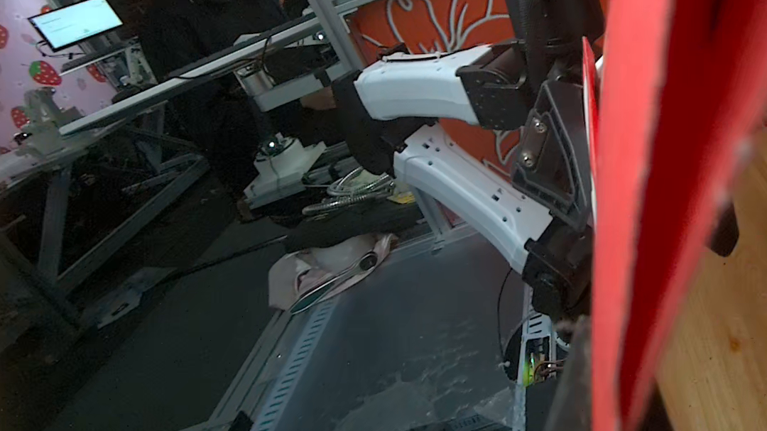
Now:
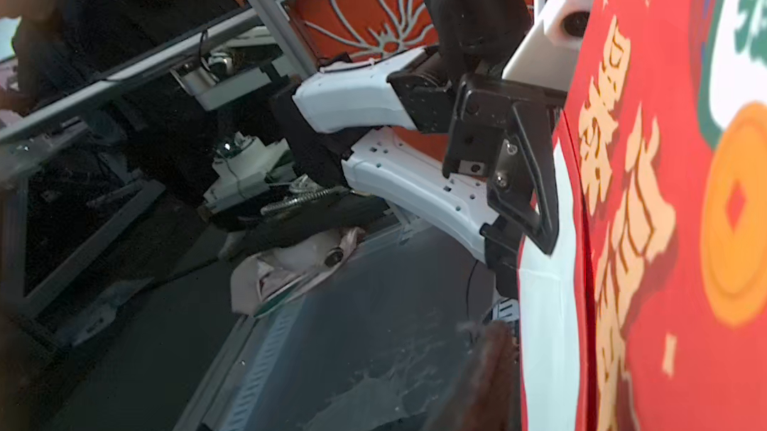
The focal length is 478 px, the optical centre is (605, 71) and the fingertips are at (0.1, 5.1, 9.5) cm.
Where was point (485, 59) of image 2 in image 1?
[559, 60]
